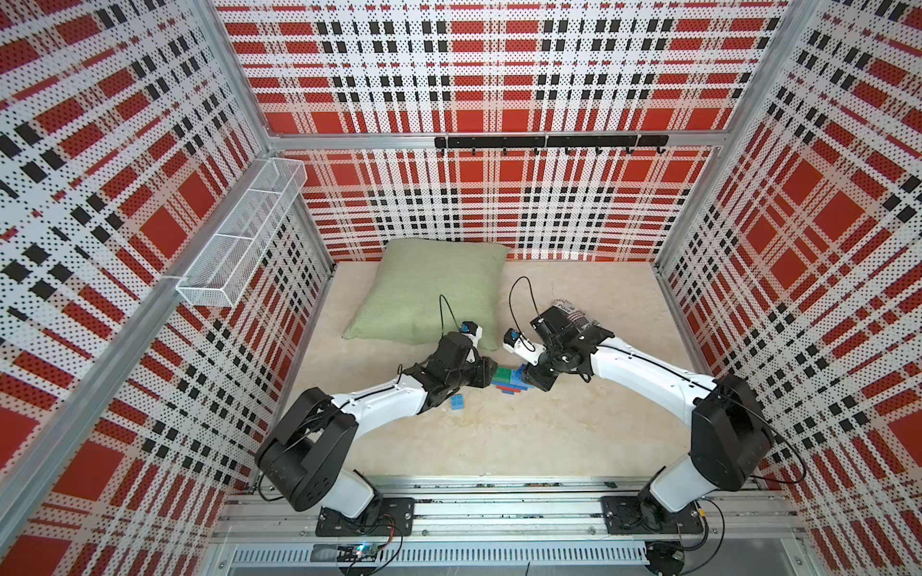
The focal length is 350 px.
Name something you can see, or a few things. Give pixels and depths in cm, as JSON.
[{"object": "aluminium base rail", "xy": [409, 523], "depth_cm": 73.6}, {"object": "white wire mesh basket", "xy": [220, 277], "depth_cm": 69.6}]
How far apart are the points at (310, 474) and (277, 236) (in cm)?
78.1
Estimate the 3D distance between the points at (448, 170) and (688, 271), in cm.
81.6
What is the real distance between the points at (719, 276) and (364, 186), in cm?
105.2
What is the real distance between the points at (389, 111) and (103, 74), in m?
0.498
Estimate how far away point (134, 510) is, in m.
0.575
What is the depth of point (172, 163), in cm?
65.3
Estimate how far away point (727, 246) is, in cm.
95.7
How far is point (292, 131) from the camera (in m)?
0.905
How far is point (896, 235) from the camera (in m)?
0.567
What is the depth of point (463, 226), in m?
1.186
